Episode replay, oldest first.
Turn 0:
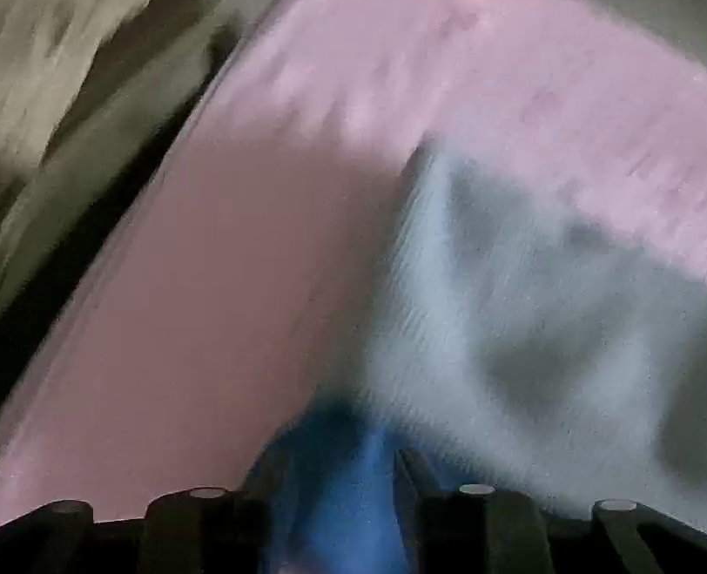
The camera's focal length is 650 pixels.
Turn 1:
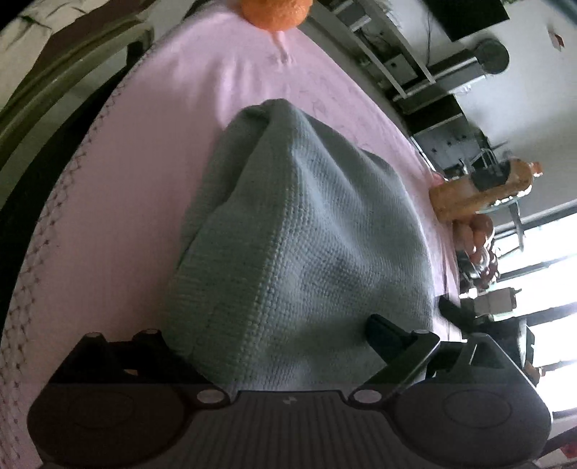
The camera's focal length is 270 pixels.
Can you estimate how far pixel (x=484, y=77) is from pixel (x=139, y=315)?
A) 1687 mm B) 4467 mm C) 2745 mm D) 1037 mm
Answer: C) 2745 mm
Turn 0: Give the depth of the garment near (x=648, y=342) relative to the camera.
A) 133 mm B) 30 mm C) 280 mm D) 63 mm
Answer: C) 280 mm
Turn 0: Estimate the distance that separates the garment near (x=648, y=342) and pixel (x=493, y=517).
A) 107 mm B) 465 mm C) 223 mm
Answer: C) 223 mm
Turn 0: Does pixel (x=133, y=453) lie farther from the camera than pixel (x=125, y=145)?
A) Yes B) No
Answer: B) No
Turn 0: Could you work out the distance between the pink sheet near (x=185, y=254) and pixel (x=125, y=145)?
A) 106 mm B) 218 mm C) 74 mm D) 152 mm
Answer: C) 74 mm
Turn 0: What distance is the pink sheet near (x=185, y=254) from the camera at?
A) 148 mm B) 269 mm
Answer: B) 269 mm
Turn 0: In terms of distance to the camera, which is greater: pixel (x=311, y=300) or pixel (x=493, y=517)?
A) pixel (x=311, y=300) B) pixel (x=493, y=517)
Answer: A) pixel (x=311, y=300)
